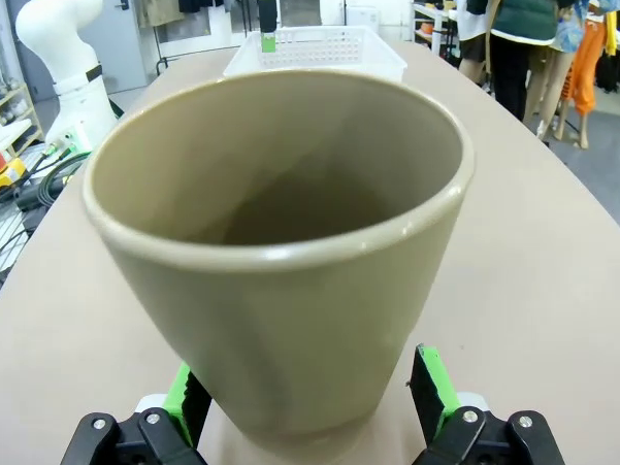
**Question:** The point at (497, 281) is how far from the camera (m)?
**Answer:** 0.247 m

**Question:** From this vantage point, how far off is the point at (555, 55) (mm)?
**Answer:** 1584 mm

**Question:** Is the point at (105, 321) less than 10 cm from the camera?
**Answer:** No

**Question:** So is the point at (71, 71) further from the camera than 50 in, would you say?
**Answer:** No

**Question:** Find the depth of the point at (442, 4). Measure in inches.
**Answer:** 103.8 in

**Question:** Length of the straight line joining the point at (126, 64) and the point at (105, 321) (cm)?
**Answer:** 378.1 cm

